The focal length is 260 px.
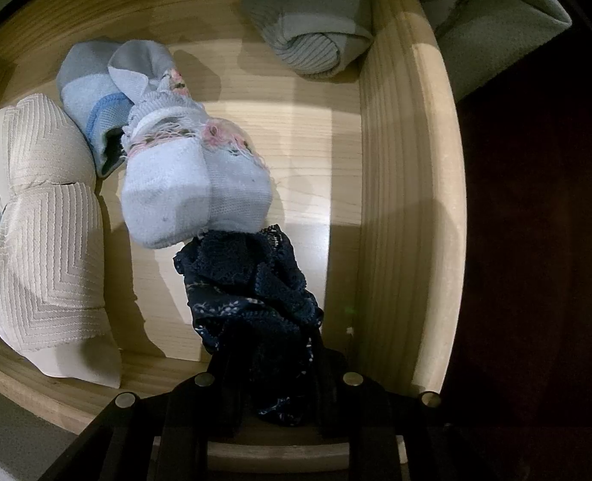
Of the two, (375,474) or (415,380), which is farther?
(415,380)

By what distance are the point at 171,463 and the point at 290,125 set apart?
17.5cm

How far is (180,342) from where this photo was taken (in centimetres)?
15.0

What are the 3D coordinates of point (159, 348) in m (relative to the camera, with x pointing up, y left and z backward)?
(-0.071, 0.091, -0.148)

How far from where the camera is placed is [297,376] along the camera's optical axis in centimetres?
9.8

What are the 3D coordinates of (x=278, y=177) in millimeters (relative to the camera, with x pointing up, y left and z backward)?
(38, 10, -157)

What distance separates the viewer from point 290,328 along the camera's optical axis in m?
0.101

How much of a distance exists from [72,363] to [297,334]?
0.119 metres

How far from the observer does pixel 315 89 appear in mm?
162

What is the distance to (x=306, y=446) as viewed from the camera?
7.9 centimetres

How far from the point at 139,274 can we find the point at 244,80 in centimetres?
14.8

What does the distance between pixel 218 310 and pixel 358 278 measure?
0.095 metres

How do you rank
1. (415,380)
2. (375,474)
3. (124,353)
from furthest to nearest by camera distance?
(124,353), (415,380), (375,474)

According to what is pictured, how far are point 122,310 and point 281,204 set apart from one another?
0.419 feet

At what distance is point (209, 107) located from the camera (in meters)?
0.152

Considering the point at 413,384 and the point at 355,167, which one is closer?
the point at 413,384

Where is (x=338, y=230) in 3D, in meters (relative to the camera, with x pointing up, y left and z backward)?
(0.006, -0.026, -0.162)

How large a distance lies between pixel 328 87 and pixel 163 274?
16.8 centimetres

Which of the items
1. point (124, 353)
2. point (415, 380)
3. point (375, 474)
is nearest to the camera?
point (375, 474)

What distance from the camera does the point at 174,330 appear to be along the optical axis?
0.150 metres

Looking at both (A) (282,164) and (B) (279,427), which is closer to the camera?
(B) (279,427)

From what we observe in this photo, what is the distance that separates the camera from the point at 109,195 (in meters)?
0.145

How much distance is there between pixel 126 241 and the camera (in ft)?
0.482
